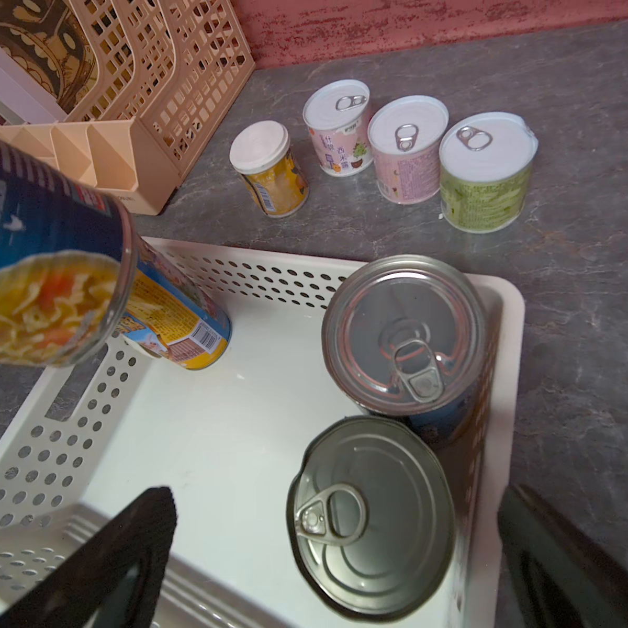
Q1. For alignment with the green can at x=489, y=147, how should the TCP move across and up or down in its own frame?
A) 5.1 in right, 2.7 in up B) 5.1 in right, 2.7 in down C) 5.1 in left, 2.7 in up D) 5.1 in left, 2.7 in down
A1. A

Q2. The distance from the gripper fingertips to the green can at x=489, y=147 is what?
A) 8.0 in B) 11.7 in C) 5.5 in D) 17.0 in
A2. B

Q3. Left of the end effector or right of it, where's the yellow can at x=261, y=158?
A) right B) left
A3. B

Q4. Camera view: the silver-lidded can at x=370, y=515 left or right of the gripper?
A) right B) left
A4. A

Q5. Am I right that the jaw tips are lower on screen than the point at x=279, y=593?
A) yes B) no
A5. B

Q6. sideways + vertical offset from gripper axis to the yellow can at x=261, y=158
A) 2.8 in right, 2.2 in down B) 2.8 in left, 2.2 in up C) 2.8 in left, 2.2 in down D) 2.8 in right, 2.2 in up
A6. B

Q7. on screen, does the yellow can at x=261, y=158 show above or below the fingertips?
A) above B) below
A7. A

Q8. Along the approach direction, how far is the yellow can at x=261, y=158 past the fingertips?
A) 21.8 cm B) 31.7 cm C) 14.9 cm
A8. B

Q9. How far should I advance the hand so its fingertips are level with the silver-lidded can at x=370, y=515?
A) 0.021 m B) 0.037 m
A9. B

